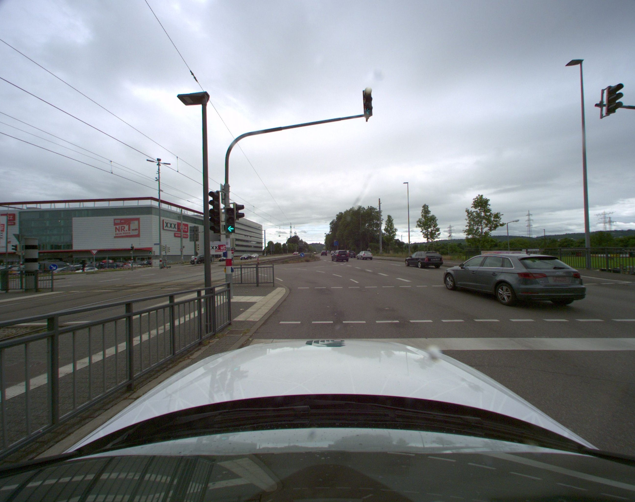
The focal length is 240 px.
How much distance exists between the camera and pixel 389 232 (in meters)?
46.5

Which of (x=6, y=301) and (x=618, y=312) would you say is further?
(x=6, y=301)

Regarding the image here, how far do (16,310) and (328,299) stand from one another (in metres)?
9.41

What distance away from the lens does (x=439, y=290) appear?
9.20 m

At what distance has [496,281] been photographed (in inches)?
270

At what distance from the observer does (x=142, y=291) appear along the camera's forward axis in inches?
396

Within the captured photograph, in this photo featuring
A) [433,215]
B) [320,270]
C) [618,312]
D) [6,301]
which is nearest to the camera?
[618,312]

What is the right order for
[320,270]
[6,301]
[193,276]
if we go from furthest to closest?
[320,270]
[193,276]
[6,301]

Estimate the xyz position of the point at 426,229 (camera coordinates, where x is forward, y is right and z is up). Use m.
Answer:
(35.58, 15.70, 2.95)

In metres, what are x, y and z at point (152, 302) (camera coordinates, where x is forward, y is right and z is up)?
(7.60, -5.42, -1.67)

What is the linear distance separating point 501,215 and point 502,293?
21280 millimetres

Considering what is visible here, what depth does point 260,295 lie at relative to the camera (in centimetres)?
846

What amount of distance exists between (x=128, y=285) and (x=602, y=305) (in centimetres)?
1865

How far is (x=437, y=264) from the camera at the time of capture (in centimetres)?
1892

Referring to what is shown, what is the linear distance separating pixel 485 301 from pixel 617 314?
8.30ft

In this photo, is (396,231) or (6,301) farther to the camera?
(396,231)

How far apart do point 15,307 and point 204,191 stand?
8540 millimetres

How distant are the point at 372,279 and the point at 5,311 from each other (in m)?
13.5

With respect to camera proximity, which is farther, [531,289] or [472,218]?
[472,218]

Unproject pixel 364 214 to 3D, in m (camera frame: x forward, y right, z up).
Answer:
(66.06, 11.74, 9.54)

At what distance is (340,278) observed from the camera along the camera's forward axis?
13.3 meters

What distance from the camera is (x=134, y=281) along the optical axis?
48.1 feet

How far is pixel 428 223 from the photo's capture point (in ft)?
110
